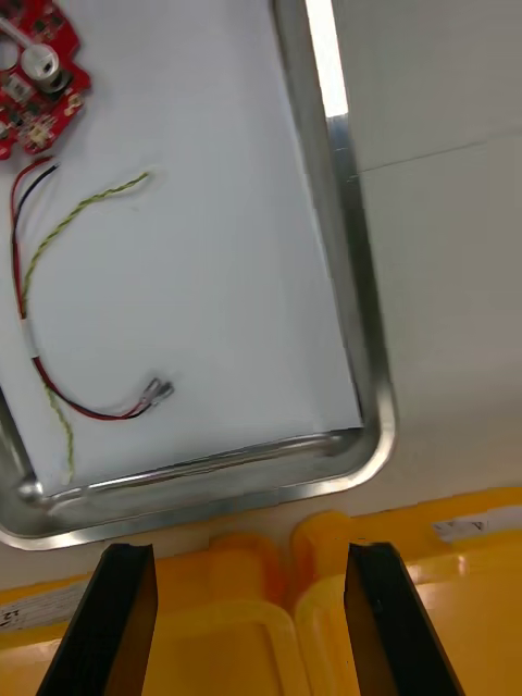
the spot at (369, 533) compared to the spot at (313, 633), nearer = the spot at (313, 633)
the tray seen at (371, 359)–the spot at (313, 633) distance = 15.5 cm
camera range to the tray seen at (371, 359) = 23.6 cm
camera depth of the spot at (343, 255) = 23.4 cm
